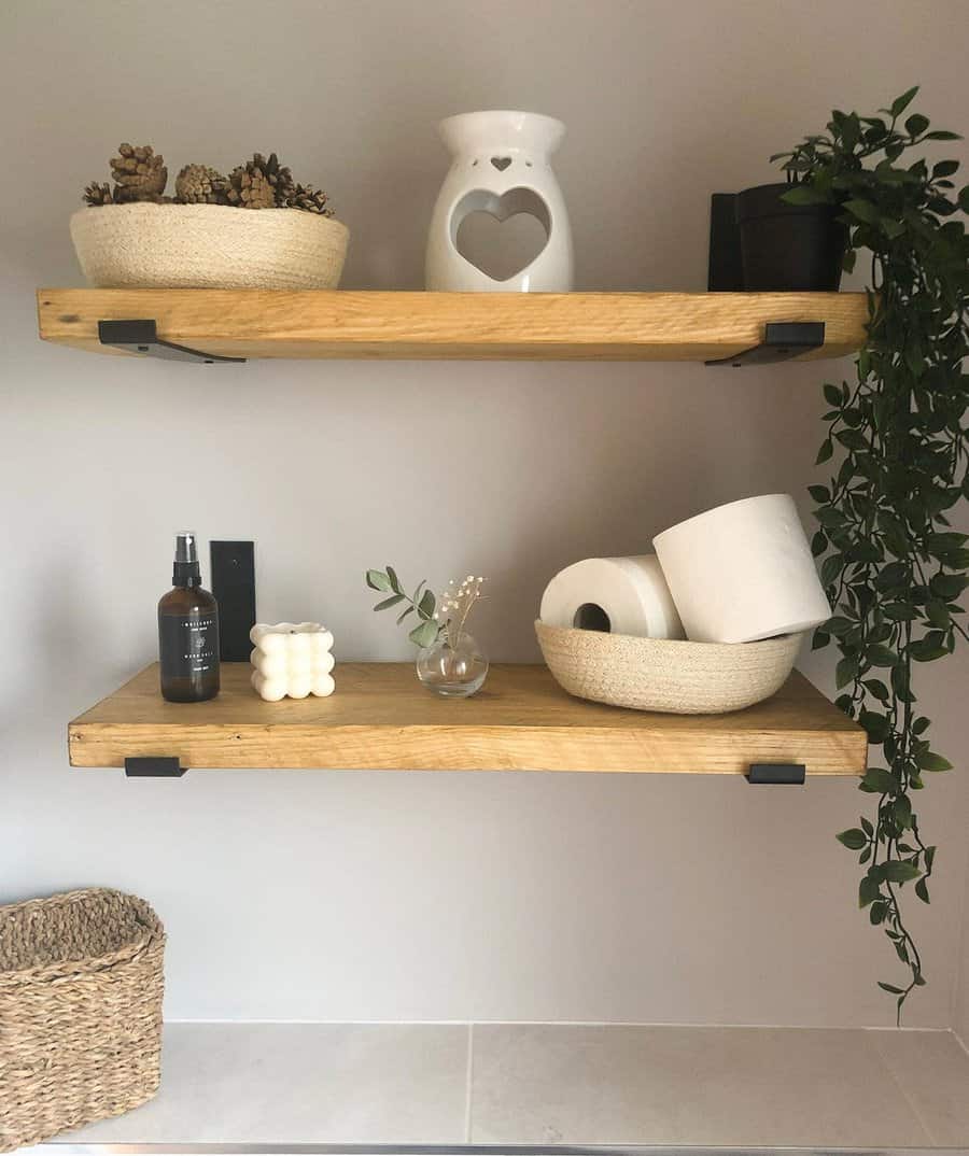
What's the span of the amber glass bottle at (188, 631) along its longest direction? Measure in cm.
about 12.7 cm
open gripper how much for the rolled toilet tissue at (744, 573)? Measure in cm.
about 10.9 cm
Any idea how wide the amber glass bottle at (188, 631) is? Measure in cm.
about 4.4 cm
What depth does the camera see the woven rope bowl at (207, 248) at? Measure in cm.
about 122.6 cm
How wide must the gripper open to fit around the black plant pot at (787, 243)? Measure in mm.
about 95 mm
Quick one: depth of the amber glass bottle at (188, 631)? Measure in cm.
about 130.0 cm
